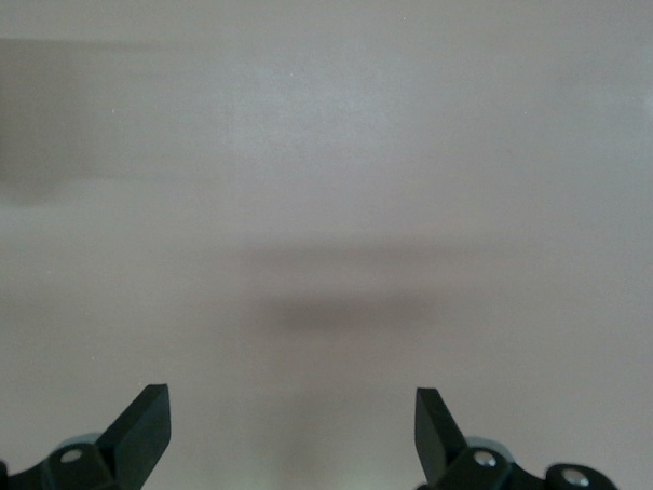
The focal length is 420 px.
Point (458, 320) sits 60 centimeters from the camera.
Looking through the camera, point (208, 273) is about 59 centimeters away.
The real-world distance between point (493, 394) and point (424, 195) is approximately 32 centimeters.
Along the camera's viewing axis, point (502, 68) is 54 centimeters out.
